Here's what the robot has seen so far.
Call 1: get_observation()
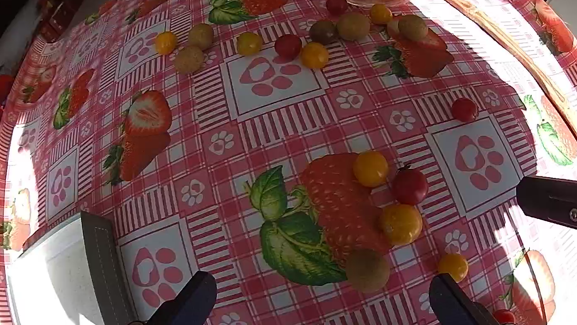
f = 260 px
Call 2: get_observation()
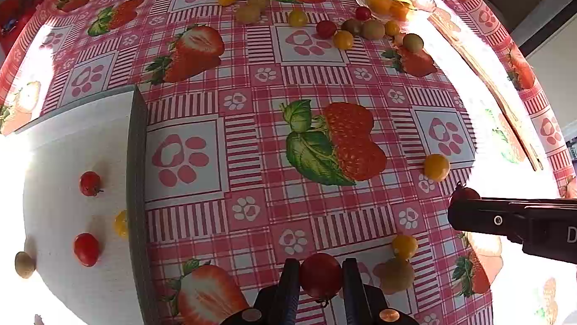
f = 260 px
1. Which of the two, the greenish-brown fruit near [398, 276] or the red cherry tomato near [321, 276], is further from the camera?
The greenish-brown fruit
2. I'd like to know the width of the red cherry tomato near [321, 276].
About 0.022 metres
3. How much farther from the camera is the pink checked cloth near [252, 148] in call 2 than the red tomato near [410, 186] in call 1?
0.045 metres
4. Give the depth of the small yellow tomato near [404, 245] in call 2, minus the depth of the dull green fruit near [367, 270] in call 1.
0.045 metres
